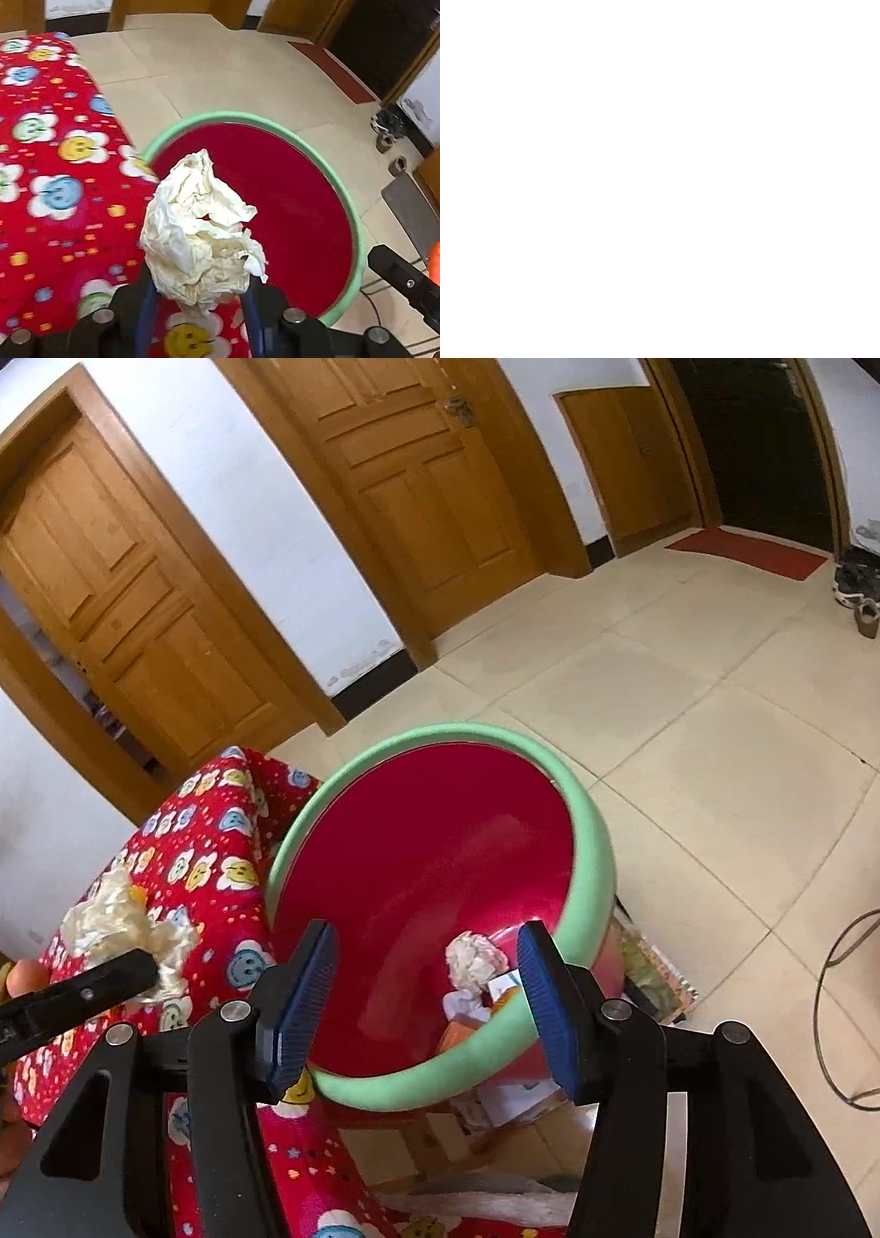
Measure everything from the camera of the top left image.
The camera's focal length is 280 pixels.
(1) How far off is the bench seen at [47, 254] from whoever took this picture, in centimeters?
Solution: 14.4 centimeters.
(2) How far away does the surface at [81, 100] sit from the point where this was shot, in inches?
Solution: Roughly 9.0 inches.
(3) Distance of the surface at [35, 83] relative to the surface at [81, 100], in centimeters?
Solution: I'd say 5.8 centimeters.
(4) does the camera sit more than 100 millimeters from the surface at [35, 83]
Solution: Yes.
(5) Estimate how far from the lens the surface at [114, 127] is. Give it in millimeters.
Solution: 223 millimeters or so.
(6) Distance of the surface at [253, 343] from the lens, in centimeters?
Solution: It's 7.6 centimeters away.
